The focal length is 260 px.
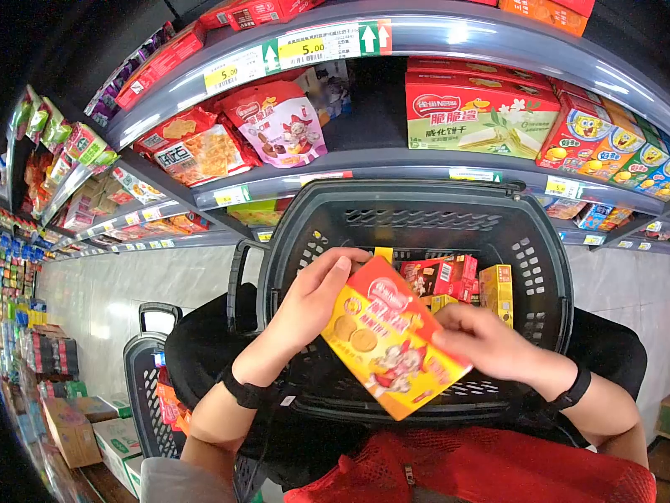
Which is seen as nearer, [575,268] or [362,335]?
[362,335]

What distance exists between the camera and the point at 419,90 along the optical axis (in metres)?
0.285

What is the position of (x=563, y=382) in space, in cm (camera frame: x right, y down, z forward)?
(21.6, 12.5, 14.9)

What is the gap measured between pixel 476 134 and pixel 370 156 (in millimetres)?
182

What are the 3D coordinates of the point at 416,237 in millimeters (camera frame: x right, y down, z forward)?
(189, -33, 580)

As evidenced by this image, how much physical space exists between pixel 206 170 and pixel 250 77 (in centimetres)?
31.9

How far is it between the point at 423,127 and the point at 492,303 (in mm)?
367

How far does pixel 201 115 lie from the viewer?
320 millimetres

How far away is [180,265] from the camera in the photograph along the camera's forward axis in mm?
1045

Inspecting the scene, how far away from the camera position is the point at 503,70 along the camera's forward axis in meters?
0.252

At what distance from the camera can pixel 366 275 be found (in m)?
0.240

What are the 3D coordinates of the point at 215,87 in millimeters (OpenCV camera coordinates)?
(-138, -178, 219)

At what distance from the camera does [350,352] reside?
0.237 meters

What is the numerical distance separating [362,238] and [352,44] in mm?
468

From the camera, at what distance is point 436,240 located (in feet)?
1.905

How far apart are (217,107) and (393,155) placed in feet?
0.991

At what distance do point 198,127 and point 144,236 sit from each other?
895 millimetres

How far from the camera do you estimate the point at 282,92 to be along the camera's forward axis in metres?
0.328

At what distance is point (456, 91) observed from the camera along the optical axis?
0.267m
